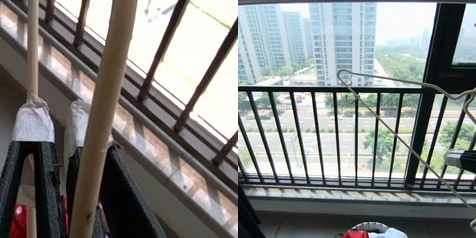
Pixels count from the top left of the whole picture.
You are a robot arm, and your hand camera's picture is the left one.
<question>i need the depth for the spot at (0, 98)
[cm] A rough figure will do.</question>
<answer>around 150 centimeters</answer>
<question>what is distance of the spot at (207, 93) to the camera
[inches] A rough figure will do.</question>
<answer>around 43 inches</answer>
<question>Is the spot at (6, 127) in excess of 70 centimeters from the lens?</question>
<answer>yes</answer>
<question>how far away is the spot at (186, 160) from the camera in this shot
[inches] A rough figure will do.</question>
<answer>around 46 inches</answer>
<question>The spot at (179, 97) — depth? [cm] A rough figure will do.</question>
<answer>around 118 centimeters</answer>
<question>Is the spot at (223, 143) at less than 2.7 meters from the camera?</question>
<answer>yes</answer>
